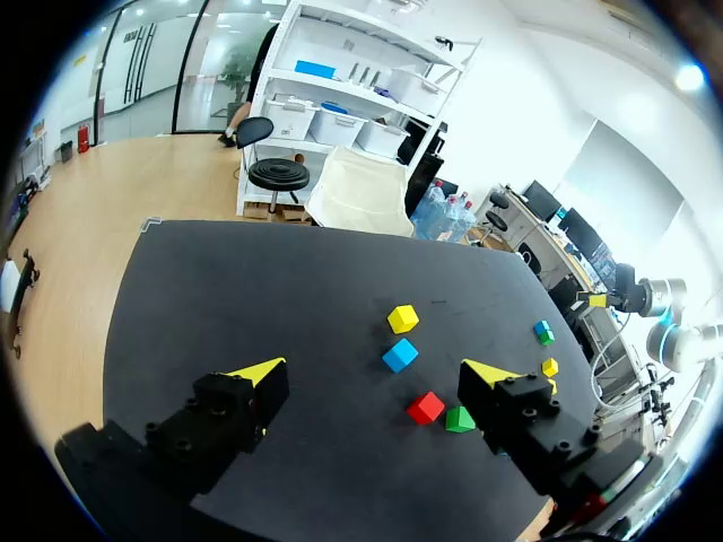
point <444, 172> further than 3.3ft from cam
Reply YES or NO.
YES
Which is farther away in this picture, point <371, 343> or point <316, 146>?
point <316, 146>
For this image, is point <290, 314> less than 0.4ft away from the camera? Reply YES or NO.
NO
Need the farther of point <212, 164> and point <551, 228> from the camera.
point <551, 228>
Measure how far point <551, 228> and point <316, 146> are from each other. Use feet. Leave out the unit.
8.8
